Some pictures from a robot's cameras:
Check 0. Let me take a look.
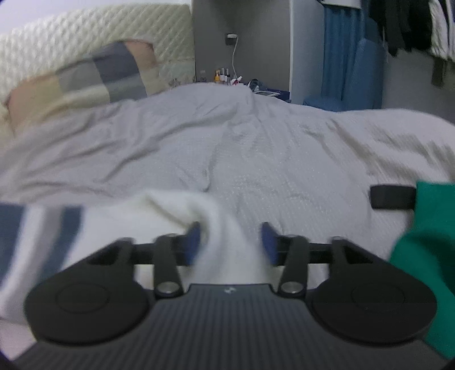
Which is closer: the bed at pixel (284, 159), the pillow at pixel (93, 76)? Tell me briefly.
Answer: That's the bed.
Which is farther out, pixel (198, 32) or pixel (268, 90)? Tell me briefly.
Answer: Pixel (268, 90) lies farther out.
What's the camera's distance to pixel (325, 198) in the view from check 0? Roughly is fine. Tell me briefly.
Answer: Its depth is about 249 mm.
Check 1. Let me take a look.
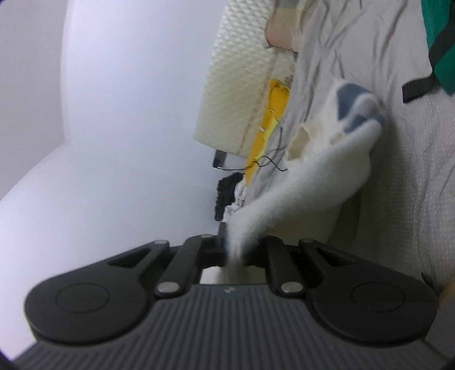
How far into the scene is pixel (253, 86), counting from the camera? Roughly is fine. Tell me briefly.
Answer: About 1238 mm.
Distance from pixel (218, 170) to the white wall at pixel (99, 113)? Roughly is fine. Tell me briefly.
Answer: They're about 1202 mm apart.
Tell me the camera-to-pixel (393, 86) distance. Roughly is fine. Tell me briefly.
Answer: Depth: 271 mm.
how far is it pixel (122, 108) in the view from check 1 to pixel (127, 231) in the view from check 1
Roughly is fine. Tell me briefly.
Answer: Approximately 1050 mm.
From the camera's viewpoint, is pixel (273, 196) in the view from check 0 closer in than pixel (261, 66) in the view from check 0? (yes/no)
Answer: yes
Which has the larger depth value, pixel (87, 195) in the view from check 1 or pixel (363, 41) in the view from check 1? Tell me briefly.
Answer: Pixel (87, 195) in the view from check 1 is the farther one.
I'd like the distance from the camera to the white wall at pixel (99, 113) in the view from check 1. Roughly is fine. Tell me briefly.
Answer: About 1576 mm.
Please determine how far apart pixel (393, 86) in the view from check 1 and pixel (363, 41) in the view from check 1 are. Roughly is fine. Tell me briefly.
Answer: Best guess: 235 mm.
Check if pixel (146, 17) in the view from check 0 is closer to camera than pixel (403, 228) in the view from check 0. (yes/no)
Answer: no
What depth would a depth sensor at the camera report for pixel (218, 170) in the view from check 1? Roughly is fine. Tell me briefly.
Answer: About 1769 mm.
